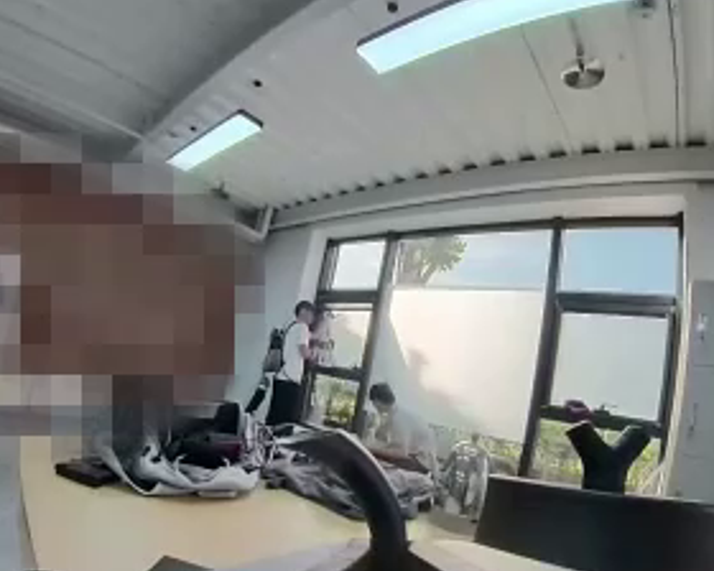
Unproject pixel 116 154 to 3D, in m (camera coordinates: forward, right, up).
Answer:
(3.562, -2.392, 1.380)

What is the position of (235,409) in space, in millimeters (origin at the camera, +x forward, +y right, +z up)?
(1063, -360, -353)

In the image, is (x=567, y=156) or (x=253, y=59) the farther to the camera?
(x=567, y=156)

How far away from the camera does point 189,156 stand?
9.748ft

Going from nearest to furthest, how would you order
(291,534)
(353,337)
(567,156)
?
(291,534)
(567,156)
(353,337)

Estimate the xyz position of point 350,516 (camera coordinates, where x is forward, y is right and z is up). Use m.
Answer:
(0.753, -0.020, -0.509)

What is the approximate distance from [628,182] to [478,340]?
5.415 feet

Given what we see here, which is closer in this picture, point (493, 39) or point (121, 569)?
point (121, 569)

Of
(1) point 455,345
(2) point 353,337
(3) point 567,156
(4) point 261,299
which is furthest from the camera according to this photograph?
(4) point 261,299

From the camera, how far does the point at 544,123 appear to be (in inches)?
92.78

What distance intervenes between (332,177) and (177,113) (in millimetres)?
1564

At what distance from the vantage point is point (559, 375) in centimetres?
253.0

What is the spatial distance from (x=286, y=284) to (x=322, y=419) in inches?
61.19

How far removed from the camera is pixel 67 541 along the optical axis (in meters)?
0.406

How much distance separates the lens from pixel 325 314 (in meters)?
4.255

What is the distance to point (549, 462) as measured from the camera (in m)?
2.368

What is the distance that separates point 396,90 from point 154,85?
180.5 centimetres

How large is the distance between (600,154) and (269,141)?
2.612 meters

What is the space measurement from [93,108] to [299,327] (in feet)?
8.915

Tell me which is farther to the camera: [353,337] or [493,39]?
[353,337]

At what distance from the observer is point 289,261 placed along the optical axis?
443.5 cm

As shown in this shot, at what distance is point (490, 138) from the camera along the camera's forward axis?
268.4 cm

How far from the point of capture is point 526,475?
242.1 centimetres
